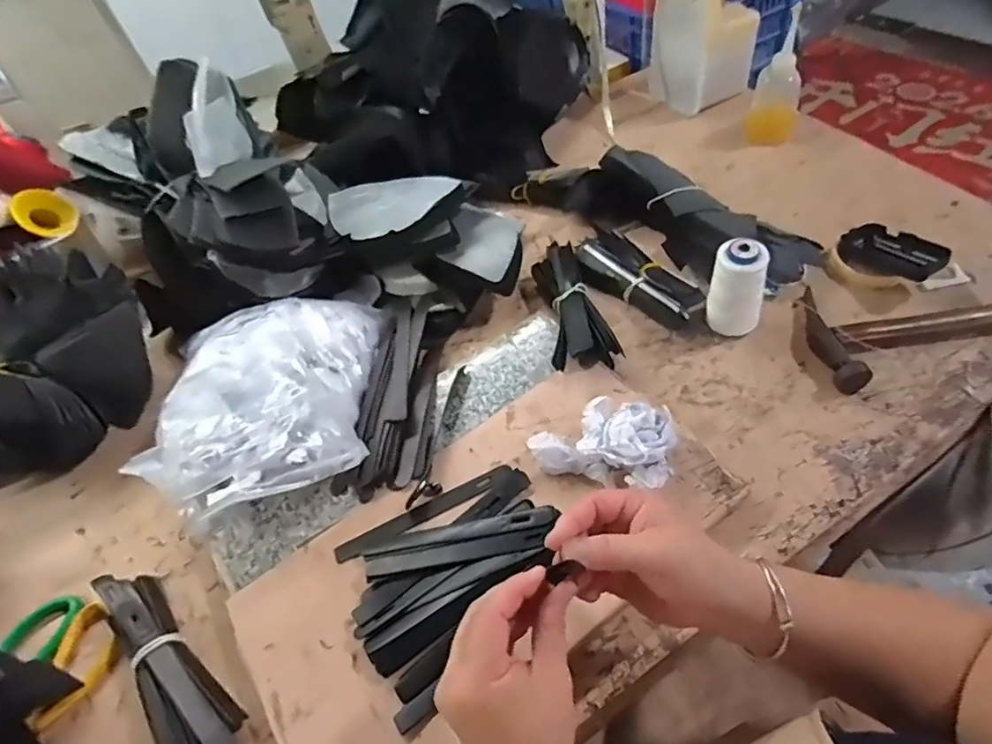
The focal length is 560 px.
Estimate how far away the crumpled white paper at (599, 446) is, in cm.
50.3
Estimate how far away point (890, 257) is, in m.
0.608
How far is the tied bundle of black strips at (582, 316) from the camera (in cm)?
63.2
